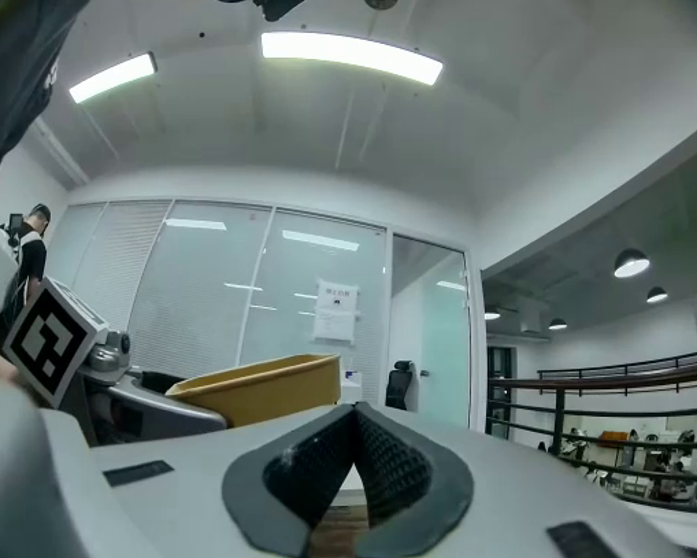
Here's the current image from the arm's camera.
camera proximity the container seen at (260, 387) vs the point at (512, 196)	The container seen at (260, 387).
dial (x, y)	No dial in view.
